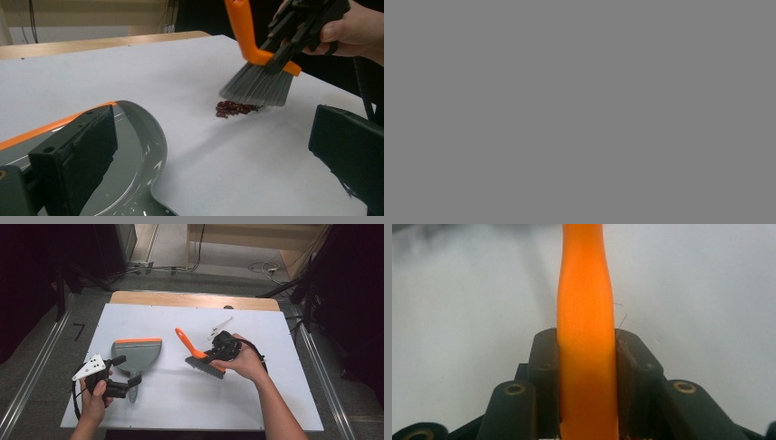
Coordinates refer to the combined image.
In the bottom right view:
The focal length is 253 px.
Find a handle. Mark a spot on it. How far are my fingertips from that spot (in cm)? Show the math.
Where the fingertips would meet: at (585, 367), depth ≈ 11.2 cm
Handle: at (586, 330), depth ≈ 8.6 cm
Ahead = object depth - fingertip depth = 8.6 - 11.2 = -2.6 cm
Right of the fingertips ≈ -0.2 cm
Down from the fingertips ≈ -1.4 cm
Straight-line distance = √(ahead² + right² + down²) = √((-2.6)² + (-0.2)² + (-1.4)²) = 3.0 cm
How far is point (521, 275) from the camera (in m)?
0.229
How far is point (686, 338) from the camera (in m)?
0.187
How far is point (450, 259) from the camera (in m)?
0.249
